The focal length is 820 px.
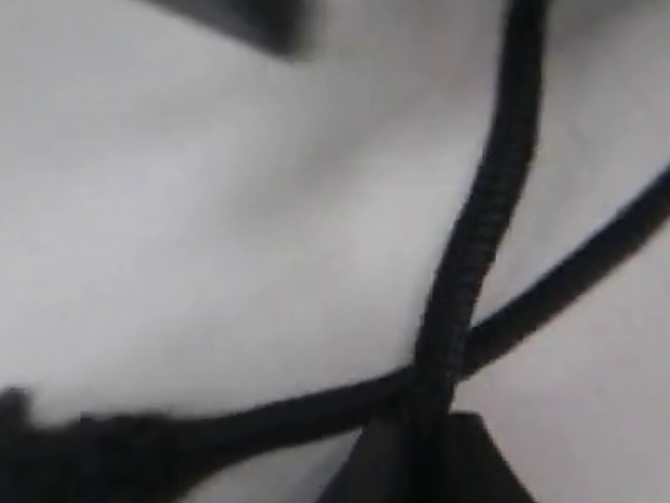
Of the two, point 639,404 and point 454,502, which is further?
point 639,404

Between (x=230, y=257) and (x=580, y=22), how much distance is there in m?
0.064

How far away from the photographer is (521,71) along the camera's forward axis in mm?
124

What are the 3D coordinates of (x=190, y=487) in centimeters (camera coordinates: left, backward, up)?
(2.0, -11.8, -3.3)

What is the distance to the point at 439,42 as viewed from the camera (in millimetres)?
123

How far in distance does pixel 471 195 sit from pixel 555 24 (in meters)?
0.030

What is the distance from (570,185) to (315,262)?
4.0cm

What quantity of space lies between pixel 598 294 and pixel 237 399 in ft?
0.185

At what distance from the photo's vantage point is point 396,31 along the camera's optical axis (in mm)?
122

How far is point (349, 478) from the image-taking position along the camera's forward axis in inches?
3.74

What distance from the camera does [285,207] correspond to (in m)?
0.120

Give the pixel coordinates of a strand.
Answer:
(486, 218)

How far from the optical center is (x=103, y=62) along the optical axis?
119mm

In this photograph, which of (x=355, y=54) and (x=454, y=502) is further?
(x=355, y=54)

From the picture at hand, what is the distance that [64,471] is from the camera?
11.7 cm

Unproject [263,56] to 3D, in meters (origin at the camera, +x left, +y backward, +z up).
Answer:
(0.010, -0.121, 0.028)

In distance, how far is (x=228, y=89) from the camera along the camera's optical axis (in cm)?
12.0

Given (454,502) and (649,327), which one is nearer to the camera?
(454,502)
